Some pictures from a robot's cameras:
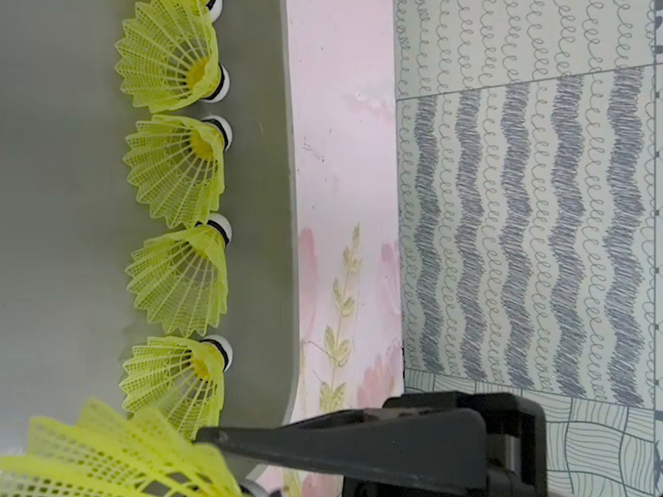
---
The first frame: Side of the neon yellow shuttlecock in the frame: left.
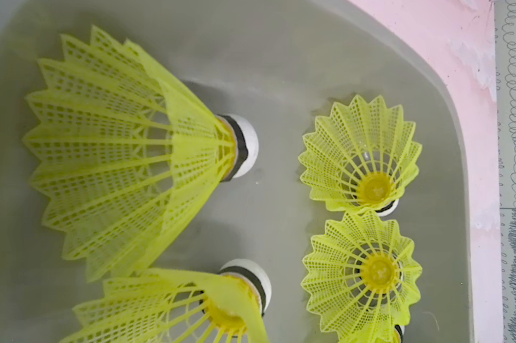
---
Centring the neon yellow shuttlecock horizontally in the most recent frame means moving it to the left.
